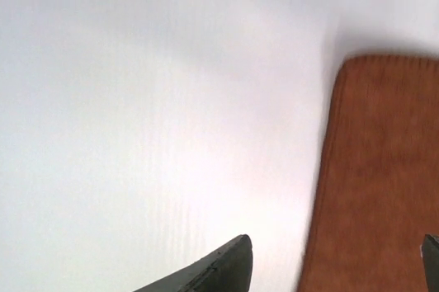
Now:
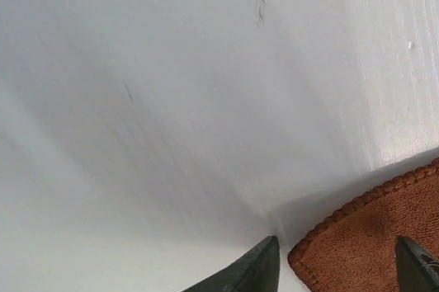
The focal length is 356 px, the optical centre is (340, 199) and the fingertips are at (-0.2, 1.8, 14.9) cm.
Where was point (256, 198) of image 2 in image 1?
[347, 12]
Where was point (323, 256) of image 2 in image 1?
[356, 90]
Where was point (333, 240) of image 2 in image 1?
[371, 80]
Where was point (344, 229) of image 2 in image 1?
[384, 77]
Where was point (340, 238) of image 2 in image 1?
[377, 83]
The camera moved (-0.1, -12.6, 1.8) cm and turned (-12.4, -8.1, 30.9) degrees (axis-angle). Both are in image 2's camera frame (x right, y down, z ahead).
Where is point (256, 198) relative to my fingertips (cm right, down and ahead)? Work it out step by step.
Match in image 1: (347, 12)
Lens distortion: small
Without the rotation = (347, 12) rotated by (12.4, 8.1, -30.9) degrees = (266, -81)
Disparity in y = -81 - 198 = -279 px
Pixels from centre = -81 - 199 = -280 px
Depth = (focal length * move down - pixels from centre * move ahead) / disparity = (356 * (-12.6) - (-280) * 1.8) / (-279) = (-4485.6 - (-504)) / (-279) = -3981.6 / (-279) = 14.3 cm
Right of the camera = (x - centre x) * depth / focal length = (256 - 340) * 14.3 / 356 = -3.4 cm
Down from the camera = (y - centre y) * depth / focal length = (198 - 199) * 14.3 / 356 = 0.0 cm
Offset = (right, down, depth) - fingertips = (-3.4, 0.0, 14.3) - (-0.2, 1.8, 14.9) = (-3.2, -1.8, -0.6) cm
Between the fingers? maybe
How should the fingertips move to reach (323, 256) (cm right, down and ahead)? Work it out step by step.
Match in image 1: (356, 90)
Lens distortion: small
Without the rotation = (356, 90) rotated by (12.4, 8.1, -30.9) degrees = (322, -4)
Disparity in y = -4 - 256 = -260 px
Pixels from centre = -4 - 199 = -203 px
Depth = (focal length * move down - pixels from centre * move ahead) / disparity = (356 * (-12.6) - (-203) * 1.8) / (-260) = (-4485.6 - (-365.4)) / (-260) = -4120.2 / (-260) = 15.8 cm
Right of the camera = (x - centre x) * depth / focal length = (323 - 340) * 15.8 / 356 = -0.8 cm
Down from the camera = (y - centre y) * depth / focal length = (256 - 199) * 15.8 / 356 = 2.5 cm
Offset = (right, down, depth) - fingertips = (-0.8, 2.5, 15.8) - (-0.2, 1.8, 14.9) = (-0.6, 0.7, 0.9) cm
Between the fingers? maybe
